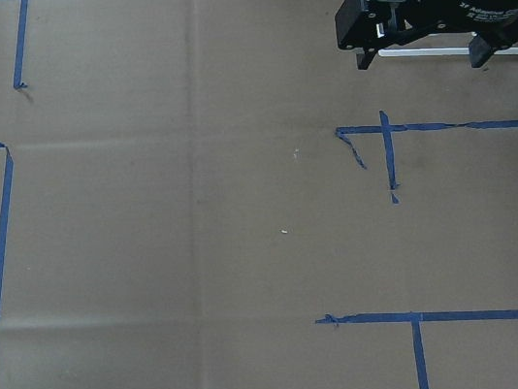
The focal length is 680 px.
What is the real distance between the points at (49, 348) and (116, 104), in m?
0.324
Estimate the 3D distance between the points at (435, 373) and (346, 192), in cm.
22.8
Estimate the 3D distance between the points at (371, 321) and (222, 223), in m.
0.205
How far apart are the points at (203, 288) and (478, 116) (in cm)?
41.8
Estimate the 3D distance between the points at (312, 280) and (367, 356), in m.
0.102
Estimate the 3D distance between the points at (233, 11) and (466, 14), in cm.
56.2
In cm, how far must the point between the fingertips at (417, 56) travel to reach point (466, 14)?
13.6
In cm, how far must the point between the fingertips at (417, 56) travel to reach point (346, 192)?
31.6
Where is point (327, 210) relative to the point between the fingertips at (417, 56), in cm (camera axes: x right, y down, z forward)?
-1.3, 15.1, 27.8
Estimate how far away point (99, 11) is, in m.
0.977
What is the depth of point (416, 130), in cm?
87.0
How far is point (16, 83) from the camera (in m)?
0.936
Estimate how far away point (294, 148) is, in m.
0.870
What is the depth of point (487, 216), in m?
0.822
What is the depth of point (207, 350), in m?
0.773
